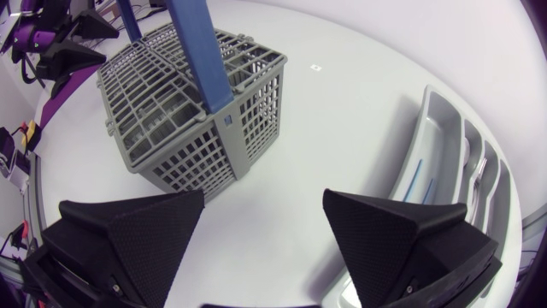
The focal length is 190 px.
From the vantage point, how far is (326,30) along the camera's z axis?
435 mm

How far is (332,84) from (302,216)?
0.744 ft

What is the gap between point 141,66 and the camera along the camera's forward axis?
6.42 inches

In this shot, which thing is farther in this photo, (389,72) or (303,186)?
(389,72)

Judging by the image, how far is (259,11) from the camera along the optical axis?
1.708ft

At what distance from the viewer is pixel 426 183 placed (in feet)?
0.661

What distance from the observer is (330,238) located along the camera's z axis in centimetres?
18.1

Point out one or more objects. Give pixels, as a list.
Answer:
- fork [480,175]

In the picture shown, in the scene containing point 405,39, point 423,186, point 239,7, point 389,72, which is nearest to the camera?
point 423,186

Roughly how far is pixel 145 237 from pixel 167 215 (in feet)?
0.048

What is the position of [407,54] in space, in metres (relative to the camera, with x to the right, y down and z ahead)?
(0.393, -0.249, 0.390)

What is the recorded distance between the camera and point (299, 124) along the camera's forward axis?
263 mm

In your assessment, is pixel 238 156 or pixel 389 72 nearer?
pixel 238 156

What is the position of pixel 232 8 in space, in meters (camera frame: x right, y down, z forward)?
(-0.119, -0.482, 0.560)

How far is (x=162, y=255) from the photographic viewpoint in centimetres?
5.7

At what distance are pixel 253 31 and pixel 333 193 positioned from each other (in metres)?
0.468

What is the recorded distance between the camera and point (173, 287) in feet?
0.496

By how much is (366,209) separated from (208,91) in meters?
0.100
